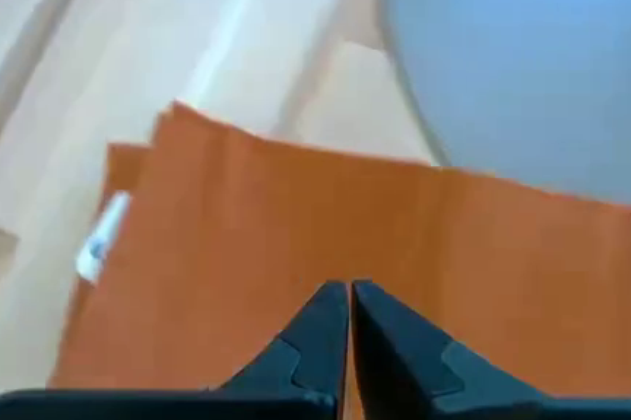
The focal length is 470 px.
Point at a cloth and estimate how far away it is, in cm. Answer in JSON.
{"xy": [528, 267], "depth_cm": 18.1}
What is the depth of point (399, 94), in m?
0.215
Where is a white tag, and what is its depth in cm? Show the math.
Position in the image: (89, 261)
Edge pixels: (83, 276), (120, 191)
Span in the image = sqrt((120 - 83)^2 + (276 - 191)^2) = 93 px
True span: about 3.6 cm
Depth = focal length * true span / span in the image = 470 * 3.6 / 93 = 18.2 cm
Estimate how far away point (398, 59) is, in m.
0.219
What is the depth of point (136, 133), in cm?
20.1
